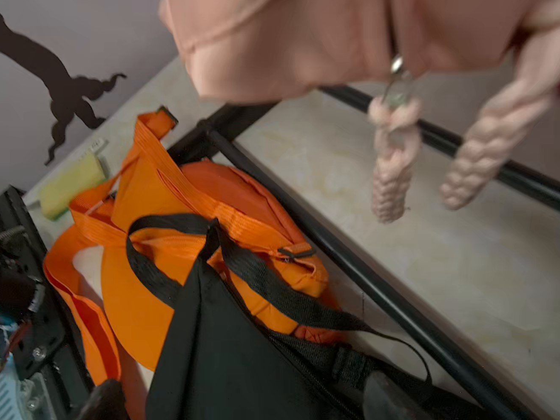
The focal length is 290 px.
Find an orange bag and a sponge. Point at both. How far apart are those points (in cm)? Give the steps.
Orange bag: pixel (210, 189), depth ~ 33.6 cm
Sponge: pixel (82, 175), depth ~ 49.9 cm
Gap across the image ~ 24.6 cm
Depth gap = 49.9 - 33.6 = 16.3 cm
Straight-line distance = sqrt(gap across the image**2 + depth gap**2) = sqrt(24.6**2 + 16.3**2) = 29.5 cm
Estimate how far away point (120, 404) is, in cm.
9.0
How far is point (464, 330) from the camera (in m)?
0.239
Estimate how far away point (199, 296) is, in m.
0.273
